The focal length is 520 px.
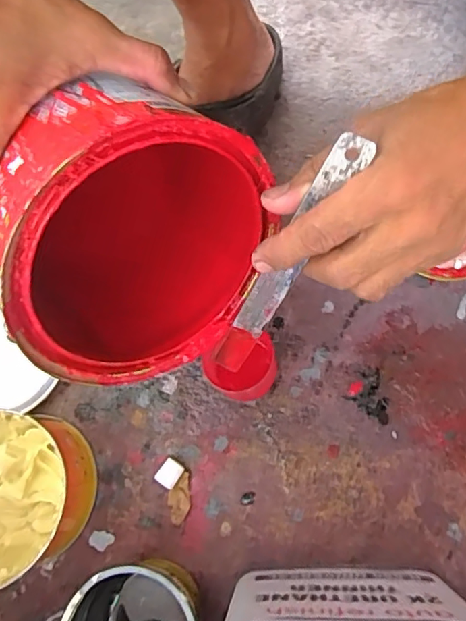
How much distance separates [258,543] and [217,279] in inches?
9.43

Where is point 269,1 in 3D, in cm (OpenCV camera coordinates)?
(4.4, -37.5, 58.8)

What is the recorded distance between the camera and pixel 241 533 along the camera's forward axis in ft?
1.520

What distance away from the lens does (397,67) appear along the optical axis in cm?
54.4

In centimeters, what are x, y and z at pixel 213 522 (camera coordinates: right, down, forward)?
(-1.4, 17.6, 46.9)

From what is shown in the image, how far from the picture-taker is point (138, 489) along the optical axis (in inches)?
18.95

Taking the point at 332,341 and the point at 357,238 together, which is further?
the point at 332,341

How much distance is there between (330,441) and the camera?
0.471 m

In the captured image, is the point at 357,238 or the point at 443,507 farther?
the point at 443,507

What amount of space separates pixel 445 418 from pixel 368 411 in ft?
0.223

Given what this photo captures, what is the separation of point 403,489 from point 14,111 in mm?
408

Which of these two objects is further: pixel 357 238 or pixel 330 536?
pixel 330 536

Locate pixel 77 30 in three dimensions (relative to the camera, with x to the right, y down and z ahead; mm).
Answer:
(-82, -149, 267)

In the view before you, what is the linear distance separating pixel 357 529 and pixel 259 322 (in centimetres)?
22.5

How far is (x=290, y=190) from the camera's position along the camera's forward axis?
0.270m

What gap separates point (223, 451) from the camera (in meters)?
0.480

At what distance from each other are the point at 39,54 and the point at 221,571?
1.339 feet

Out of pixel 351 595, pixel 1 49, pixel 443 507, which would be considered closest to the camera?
pixel 1 49

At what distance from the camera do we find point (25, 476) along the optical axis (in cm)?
45.7

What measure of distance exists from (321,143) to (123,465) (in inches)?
14.39

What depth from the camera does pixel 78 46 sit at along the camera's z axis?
269 millimetres

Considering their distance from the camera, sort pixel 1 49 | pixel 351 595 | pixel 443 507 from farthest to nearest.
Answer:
pixel 443 507 → pixel 351 595 → pixel 1 49

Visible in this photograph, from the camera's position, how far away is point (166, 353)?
0.343 metres
